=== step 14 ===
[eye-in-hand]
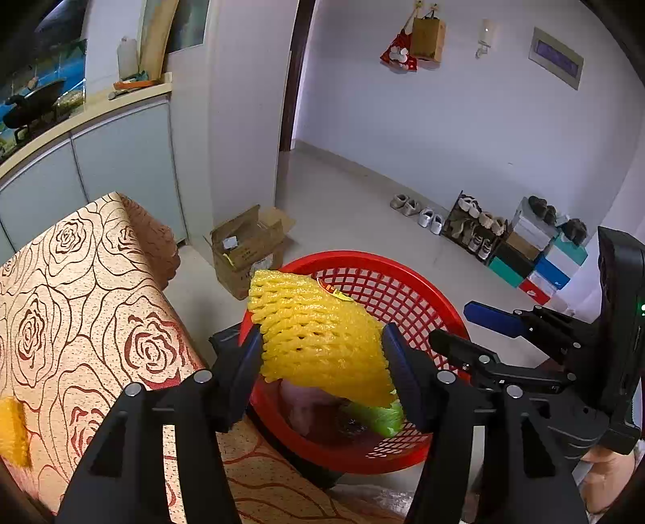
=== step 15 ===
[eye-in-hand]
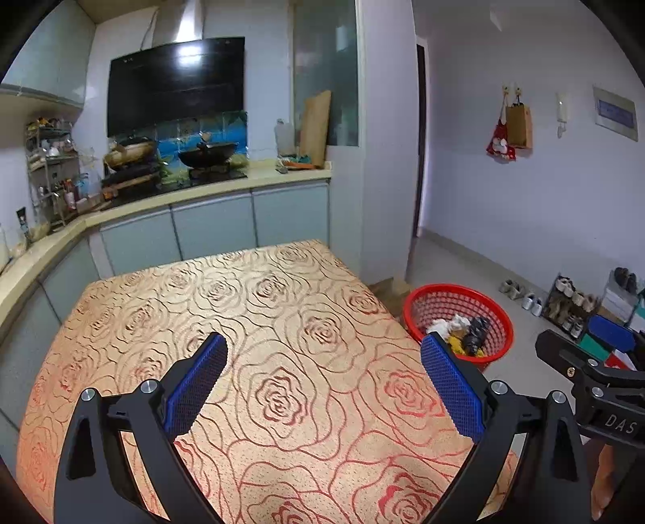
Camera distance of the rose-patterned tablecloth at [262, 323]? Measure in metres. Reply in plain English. It's roughly 0.362 m from the lens.
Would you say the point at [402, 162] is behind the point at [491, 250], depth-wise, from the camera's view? Nope.
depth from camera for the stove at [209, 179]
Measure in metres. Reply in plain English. The depth is 1.031 m.
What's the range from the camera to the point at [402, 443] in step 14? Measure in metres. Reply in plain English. Maybe 0.159 m.
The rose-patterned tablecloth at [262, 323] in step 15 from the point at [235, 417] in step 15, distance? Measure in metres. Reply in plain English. Around 0.161 m, point to point.
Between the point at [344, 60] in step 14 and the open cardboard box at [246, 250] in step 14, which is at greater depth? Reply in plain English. Looks like the point at [344, 60] in step 14.
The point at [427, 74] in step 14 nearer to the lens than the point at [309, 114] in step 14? Yep.
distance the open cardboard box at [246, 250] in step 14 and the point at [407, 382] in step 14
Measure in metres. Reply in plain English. It's about 0.850 m.
